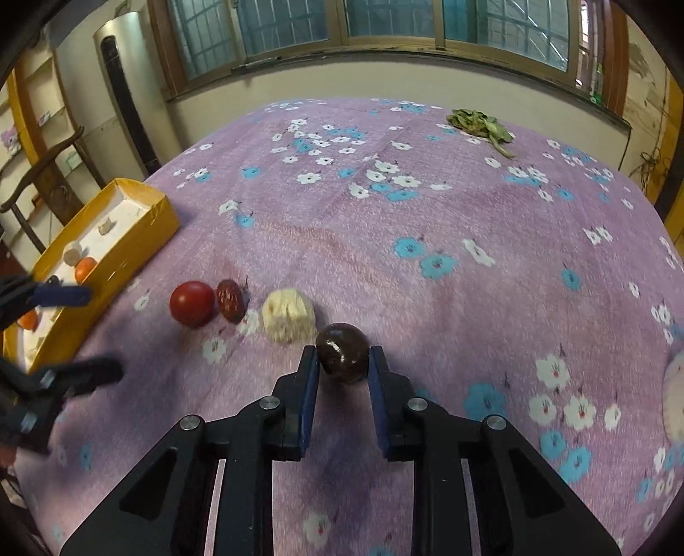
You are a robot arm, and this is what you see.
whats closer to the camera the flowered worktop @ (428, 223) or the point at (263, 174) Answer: flowered worktop @ (428, 223)
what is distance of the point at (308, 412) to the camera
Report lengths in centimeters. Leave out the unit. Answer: 7.9
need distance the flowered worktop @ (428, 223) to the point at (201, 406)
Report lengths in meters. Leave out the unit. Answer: 0.198
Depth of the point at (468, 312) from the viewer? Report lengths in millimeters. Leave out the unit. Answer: 137
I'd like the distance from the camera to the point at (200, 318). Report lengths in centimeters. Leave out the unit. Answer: 14.8
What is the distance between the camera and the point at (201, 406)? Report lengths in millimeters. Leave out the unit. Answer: 123
